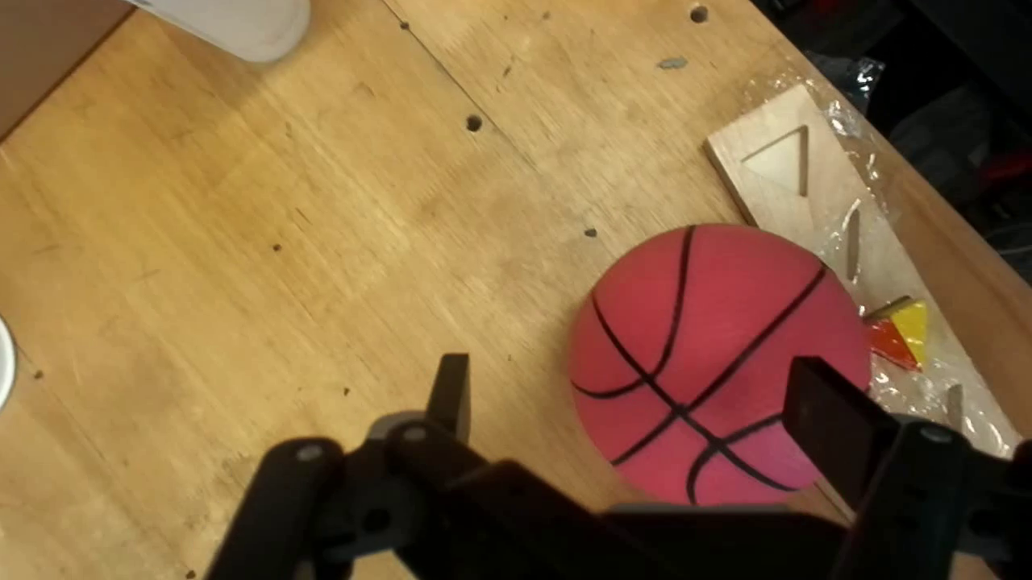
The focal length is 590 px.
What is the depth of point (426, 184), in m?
0.33
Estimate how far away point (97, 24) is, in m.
0.34
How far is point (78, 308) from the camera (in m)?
0.36
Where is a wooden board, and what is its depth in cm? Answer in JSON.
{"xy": [804, 198], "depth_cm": 29.1}
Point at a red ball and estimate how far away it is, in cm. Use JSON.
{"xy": [718, 303], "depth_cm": 20.3}
